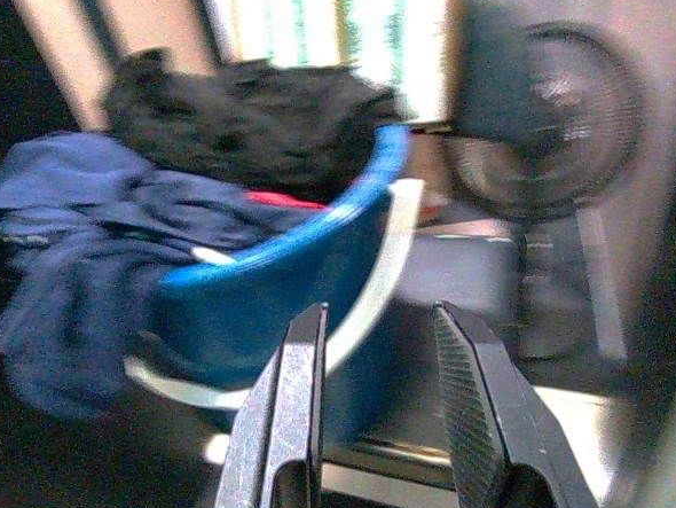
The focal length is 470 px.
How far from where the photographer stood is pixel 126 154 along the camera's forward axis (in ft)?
1.231

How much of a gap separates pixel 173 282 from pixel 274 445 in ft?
0.695

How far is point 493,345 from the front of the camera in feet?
0.278

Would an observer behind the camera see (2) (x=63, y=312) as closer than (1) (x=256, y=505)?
No

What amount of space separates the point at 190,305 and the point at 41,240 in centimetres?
10.8

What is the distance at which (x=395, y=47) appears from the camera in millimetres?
498

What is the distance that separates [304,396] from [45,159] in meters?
0.355

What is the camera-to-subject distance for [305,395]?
0.074m

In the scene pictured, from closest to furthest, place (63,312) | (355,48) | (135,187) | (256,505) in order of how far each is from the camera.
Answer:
(256,505)
(63,312)
(135,187)
(355,48)

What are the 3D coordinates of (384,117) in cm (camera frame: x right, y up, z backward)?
(3.6, 10.7, -36.5)

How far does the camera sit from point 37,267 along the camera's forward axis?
0.255m

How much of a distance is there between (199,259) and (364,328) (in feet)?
0.401

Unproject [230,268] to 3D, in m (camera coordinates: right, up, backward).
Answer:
(-0.059, -0.008, -0.257)

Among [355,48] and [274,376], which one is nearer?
[274,376]

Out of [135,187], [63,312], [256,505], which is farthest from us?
[135,187]

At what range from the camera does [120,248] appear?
263 millimetres

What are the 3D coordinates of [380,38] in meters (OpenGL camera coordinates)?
(0.046, 0.230, -0.496)

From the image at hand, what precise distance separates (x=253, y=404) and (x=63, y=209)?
296 mm

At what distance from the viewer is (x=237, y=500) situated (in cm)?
6.0

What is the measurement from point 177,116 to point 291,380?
1.219 ft

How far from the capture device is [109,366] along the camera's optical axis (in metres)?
0.257

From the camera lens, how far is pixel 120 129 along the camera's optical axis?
0.390 m

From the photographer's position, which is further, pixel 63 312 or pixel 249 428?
pixel 63 312
